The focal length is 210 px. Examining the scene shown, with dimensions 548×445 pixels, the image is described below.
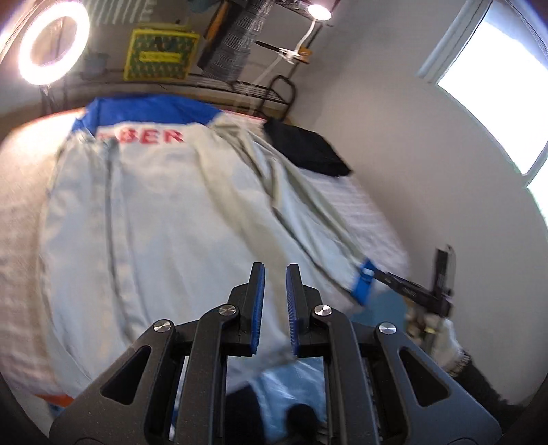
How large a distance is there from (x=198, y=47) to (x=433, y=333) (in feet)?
4.707

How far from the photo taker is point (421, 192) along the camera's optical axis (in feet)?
3.285

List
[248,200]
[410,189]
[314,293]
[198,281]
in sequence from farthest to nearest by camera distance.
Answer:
1. [410,189]
2. [248,200]
3. [198,281]
4. [314,293]

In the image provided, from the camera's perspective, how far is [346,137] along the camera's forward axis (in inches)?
54.17

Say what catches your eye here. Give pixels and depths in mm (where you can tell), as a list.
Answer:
- bright window [493, 86]
- pale jacket [154, 192]: 332 mm
- yellow crate [161, 56]: 683 mm

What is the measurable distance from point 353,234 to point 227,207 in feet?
1.020

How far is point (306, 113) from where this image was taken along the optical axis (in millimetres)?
1659

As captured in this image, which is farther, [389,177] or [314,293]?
[389,177]

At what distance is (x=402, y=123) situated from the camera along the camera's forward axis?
102.8cm

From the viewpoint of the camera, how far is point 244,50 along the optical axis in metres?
0.746

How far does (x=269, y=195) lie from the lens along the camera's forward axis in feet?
1.387

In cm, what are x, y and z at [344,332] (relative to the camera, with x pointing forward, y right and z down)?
(6.5, 2.5, 4.0)

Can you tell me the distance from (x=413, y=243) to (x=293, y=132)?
38.39 inches

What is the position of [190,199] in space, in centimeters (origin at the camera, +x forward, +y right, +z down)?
(35.6, -14.7, -3.4)

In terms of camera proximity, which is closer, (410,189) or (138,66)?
(138,66)

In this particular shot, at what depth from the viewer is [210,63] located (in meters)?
0.814

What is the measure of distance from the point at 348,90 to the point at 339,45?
1.612ft

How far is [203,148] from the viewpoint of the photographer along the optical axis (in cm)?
44.1
